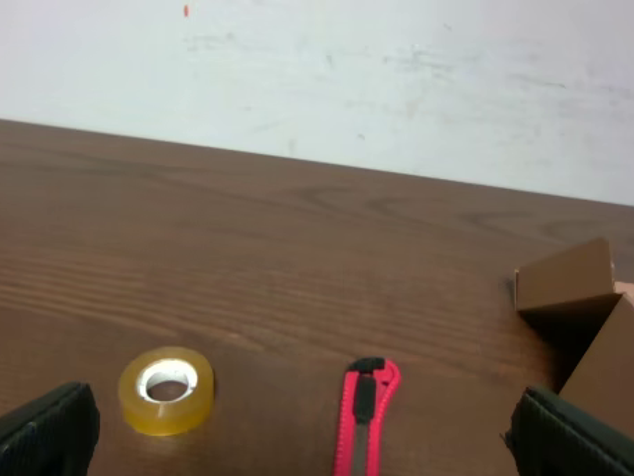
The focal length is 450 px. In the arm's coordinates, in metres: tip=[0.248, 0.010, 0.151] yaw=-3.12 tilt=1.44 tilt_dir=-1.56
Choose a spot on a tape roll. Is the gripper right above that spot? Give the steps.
Tape roll: at (179, 365)
Spot straight below the gripper: below the image
Error right in the image ≈ -0.062 m
Error up in the image ≈ 0.138 m
Image right, in the arm's axes = (cos(yaw), sin(yaw)) = (cos(-3.12), sin(-3.12)) = (-1.000, -0.022)
Image up, in the arm's axes = (-sin(yaw), cos(yaw)) = (0.022, -1.000)
Move = error right * image right + error up * image up = -0.062 * (-1.000, -0.022) + 0.138 * (0.022, -1.000) = (0.065, -0.137) m
Target = tip + move = (0.248, 0.010) + (0.065, -0.137) = (0.313, -0.127) m
Distance to move = sqrt(0.065^2 + (-0.137)^2) = 0.152 m
Lined up (within 0.02 m)? 0.152 >= 0.02, so no
